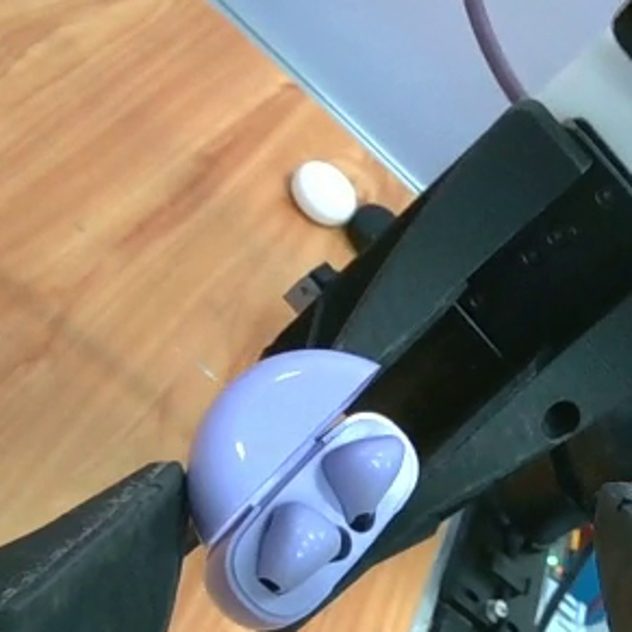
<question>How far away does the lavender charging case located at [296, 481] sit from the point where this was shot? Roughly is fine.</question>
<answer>Roughly 6 in from the viewpoint.</answer>
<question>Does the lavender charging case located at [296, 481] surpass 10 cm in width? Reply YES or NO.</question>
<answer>NO</answer>
